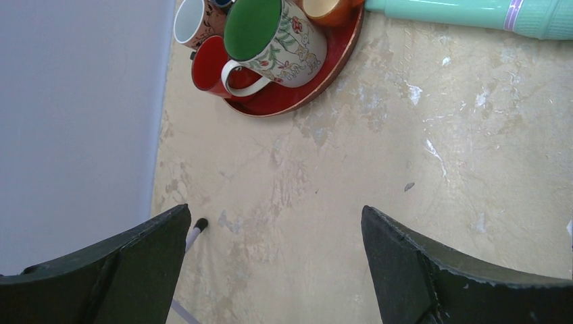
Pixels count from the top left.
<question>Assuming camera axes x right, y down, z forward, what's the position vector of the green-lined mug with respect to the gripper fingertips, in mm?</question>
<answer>(-11, -168, 197)</answer>
